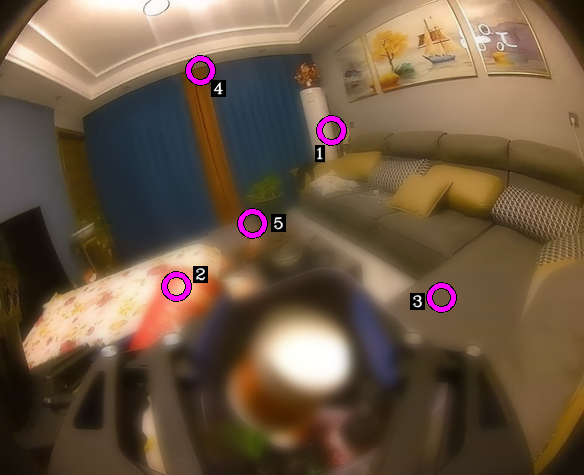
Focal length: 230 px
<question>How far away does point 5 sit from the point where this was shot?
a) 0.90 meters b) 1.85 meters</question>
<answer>b)</answer>
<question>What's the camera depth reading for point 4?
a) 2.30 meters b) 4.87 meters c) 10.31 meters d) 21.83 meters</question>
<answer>a)</answer>
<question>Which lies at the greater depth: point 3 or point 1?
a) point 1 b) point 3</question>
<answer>a)</answer>
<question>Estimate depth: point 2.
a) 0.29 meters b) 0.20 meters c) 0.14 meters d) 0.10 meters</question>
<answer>c)</answer>
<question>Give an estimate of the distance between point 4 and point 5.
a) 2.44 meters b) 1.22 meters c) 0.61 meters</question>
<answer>a)</answer>
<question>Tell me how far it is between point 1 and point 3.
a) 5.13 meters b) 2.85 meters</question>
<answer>b)</answer>
